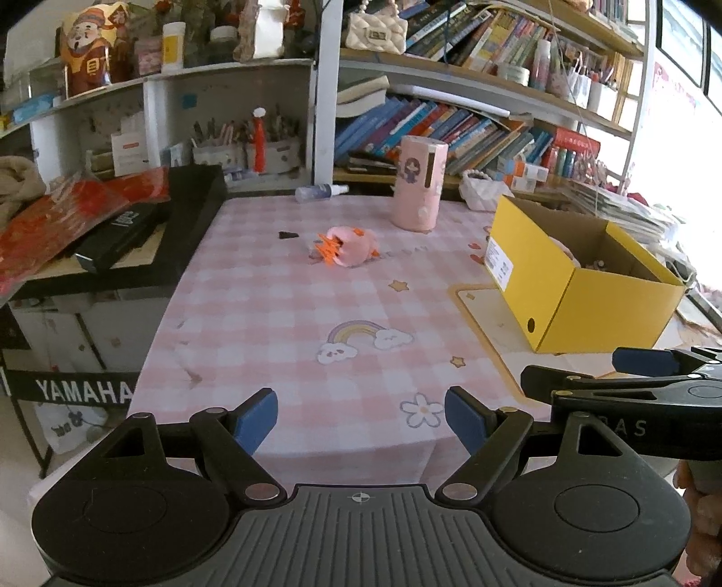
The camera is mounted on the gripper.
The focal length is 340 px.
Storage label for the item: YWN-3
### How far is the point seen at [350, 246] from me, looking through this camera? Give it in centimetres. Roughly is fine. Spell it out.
forty-four centimetres

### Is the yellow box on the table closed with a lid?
No, the yellow box is open at the top.

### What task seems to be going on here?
Possibly tidying items on a table

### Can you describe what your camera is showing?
A black gripper faces a table with a pink checked cloth, holding a yellow box, a pink cylindrical container and a small pink and orange item, with crowded bookshelves behind.

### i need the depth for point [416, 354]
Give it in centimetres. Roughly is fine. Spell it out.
thirty-four centimetres

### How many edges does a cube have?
A cube has twelve edges.

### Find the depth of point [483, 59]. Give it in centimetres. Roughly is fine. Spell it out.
sixty-two centimetres

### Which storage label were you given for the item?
The storage label is YWN-3.

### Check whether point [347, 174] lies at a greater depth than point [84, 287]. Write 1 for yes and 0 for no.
1

